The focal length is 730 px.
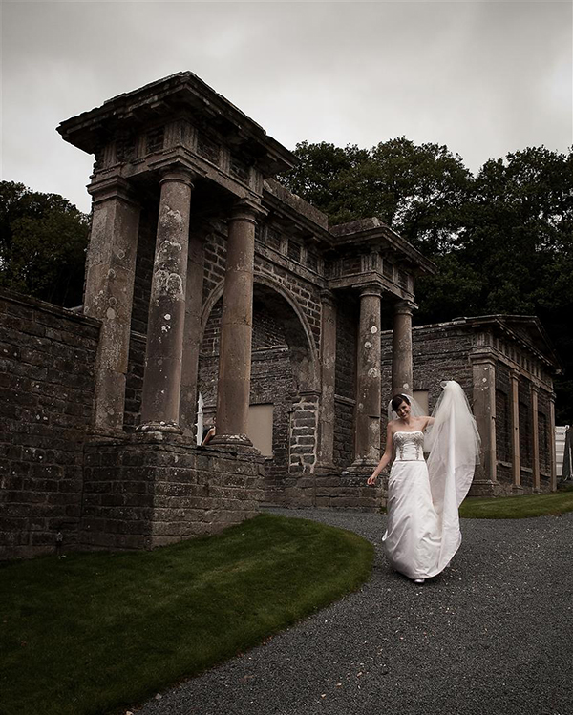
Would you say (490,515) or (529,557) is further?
(490,515)

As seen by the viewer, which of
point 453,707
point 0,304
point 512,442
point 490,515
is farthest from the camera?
point 512,442

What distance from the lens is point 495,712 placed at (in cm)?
446

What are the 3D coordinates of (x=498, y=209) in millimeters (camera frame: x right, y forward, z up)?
(9516, 32844, 6659)

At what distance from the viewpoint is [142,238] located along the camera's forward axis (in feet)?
37.8

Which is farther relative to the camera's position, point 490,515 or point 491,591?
point 490,515

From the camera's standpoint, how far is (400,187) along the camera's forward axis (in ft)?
111

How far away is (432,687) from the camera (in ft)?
16.1

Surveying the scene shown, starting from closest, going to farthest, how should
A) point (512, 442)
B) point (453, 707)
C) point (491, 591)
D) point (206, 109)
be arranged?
point (453, 707)
point (491, 591)
point (206, 109)
point (512, 442)

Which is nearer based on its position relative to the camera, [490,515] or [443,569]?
[443,569]

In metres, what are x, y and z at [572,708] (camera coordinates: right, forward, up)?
(1.75, 4.47, -2.15)

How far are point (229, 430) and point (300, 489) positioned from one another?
18.0 ft

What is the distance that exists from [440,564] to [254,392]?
564 inches

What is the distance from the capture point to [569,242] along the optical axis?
3231 cm

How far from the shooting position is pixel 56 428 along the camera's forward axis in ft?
31.4

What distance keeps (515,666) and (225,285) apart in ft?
25.4

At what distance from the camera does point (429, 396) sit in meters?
21.3

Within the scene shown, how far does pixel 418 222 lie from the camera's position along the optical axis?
3312cm

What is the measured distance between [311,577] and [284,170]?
7.20 m

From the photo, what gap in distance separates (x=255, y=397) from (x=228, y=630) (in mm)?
15380

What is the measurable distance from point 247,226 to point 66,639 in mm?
7364

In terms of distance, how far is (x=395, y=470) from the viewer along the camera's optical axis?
8125 mm

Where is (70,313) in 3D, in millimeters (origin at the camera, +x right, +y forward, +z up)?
(-2940, 9922, 597)
